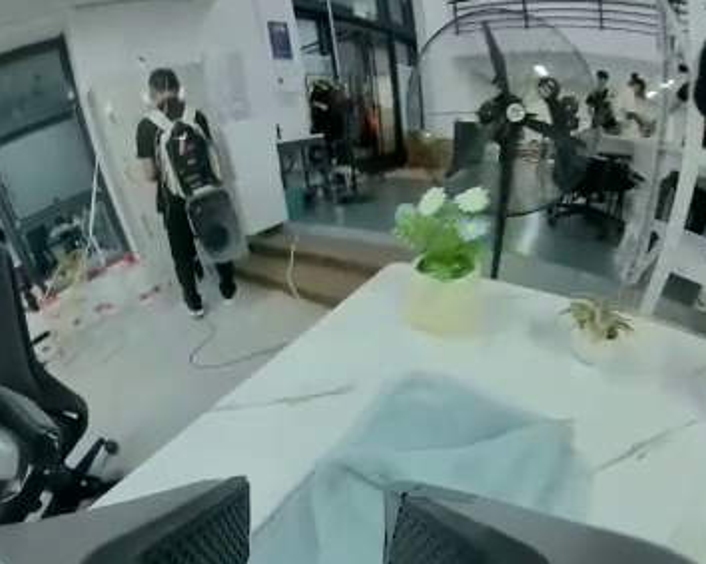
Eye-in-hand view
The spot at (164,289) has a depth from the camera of 7.3 ft.
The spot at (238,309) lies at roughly 6.7 ft from the camera.
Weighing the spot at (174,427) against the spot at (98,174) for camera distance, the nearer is the spot at (174,427).
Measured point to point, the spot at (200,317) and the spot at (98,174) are 5.5 ft apart.
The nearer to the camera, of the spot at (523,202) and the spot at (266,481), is the spot at (266,481).
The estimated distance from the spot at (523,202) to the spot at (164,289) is 8.2 ft.
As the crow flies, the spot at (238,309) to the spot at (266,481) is 6.4 ft.
